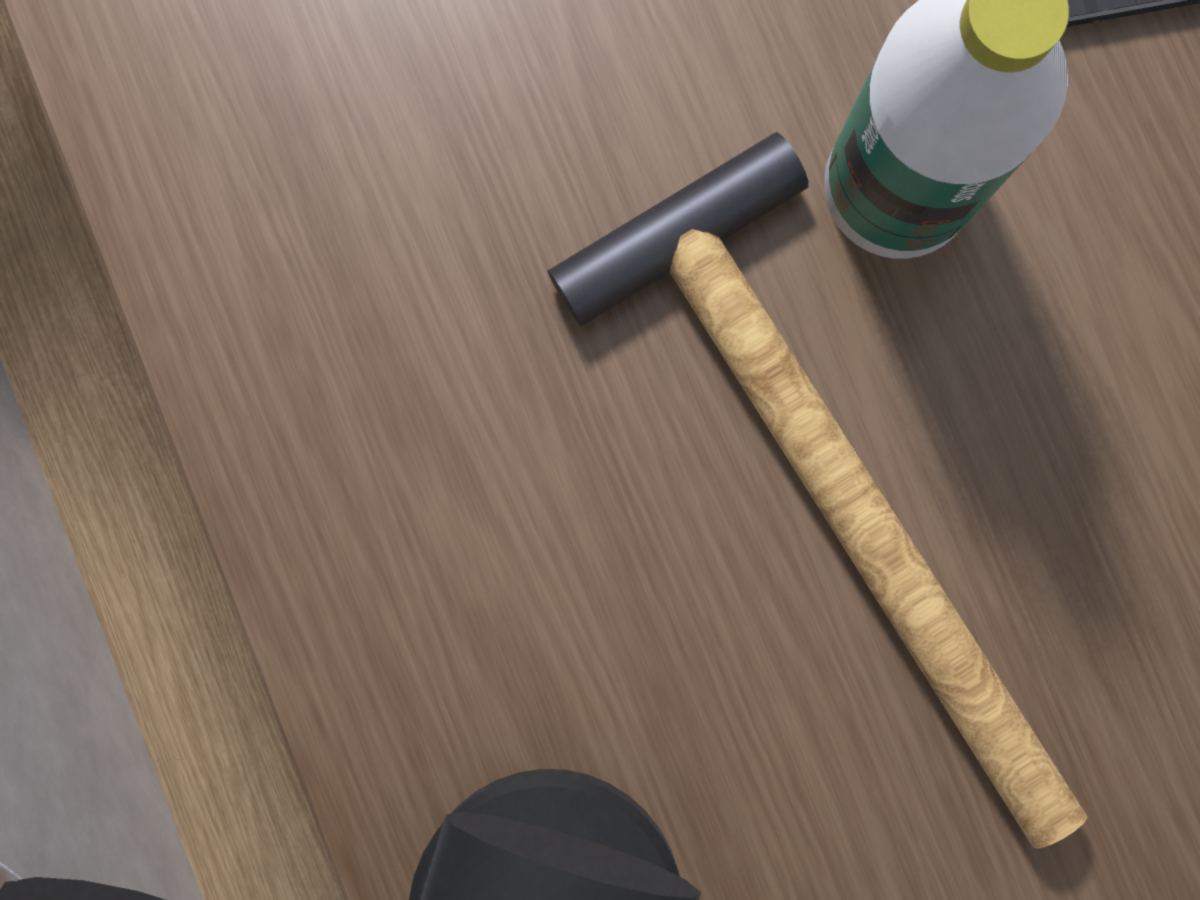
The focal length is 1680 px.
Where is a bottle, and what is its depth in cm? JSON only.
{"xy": [945, 120], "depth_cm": 54.7}
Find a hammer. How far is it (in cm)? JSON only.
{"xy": [820, 453], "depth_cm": 67.0}
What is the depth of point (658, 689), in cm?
68.6
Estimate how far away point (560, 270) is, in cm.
68.0
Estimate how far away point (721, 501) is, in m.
0.693
